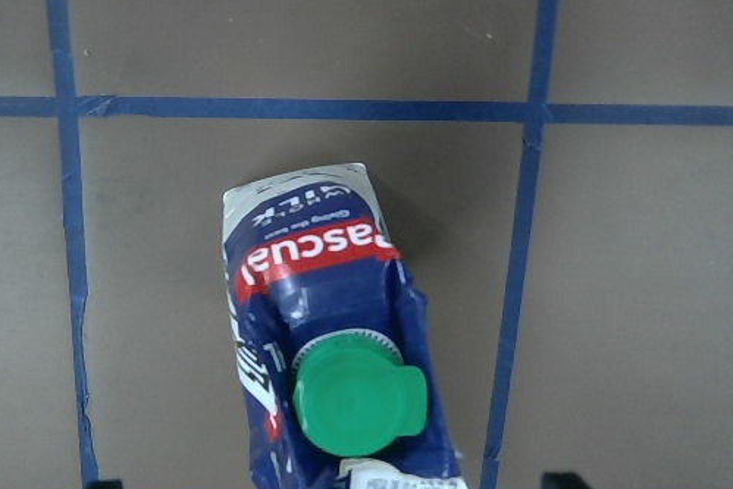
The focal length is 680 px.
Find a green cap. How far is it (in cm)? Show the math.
Position in the image: (360, 400)
Edge pixels: (294, 394), (426, 394)
Size in the image = 426 − 294 = 132 px
Physical size ≈ 3.4 cm
Distance from the camera = focal length × physical size / size in the image = 680 × 3.4 / 132 = 17.5 cm
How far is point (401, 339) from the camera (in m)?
0.184
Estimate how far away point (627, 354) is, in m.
0.381
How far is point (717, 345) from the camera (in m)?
0.380
